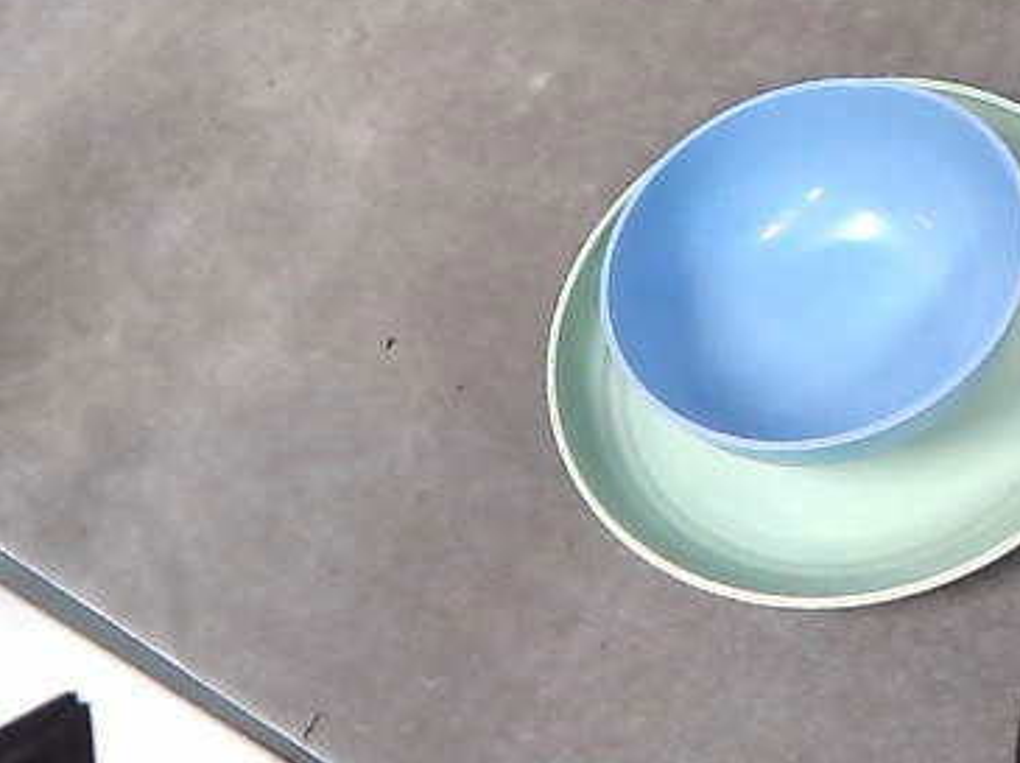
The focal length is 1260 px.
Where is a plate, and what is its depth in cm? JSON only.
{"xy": [884, 526], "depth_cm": 40.7}
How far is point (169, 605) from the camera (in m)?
0.51
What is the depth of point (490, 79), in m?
0.56
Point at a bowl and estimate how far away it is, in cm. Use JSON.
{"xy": [817, 264], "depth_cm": 45.7}
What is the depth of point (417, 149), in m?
0.56
